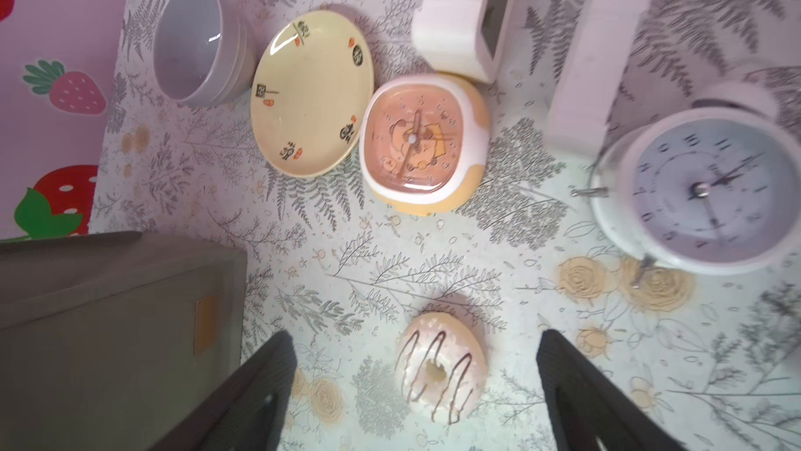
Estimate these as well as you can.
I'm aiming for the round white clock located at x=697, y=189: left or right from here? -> right
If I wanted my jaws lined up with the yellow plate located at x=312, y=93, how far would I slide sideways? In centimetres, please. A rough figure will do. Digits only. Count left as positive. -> 11
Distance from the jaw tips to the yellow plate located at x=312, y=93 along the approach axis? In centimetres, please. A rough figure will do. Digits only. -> 25
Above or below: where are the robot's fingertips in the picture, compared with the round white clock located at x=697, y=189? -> below
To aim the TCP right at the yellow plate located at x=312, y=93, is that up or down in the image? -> up
